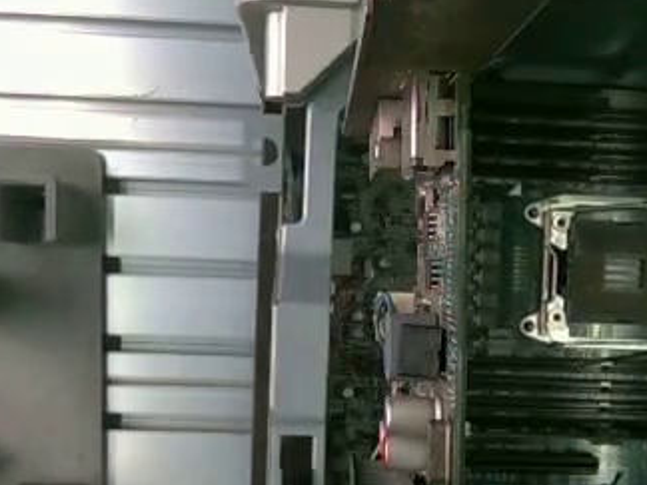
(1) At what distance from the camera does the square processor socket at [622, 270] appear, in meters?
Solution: Roughly 0.382 m
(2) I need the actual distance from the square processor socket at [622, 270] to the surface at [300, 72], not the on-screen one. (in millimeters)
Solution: Roughly 218 mm
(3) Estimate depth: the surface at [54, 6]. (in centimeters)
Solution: Roughly 41.0 cm
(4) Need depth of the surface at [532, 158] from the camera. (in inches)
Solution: Roughly 15.1 in
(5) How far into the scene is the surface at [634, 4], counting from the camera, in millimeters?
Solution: Roughly 261 mm
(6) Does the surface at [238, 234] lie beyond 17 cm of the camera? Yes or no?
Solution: Yes
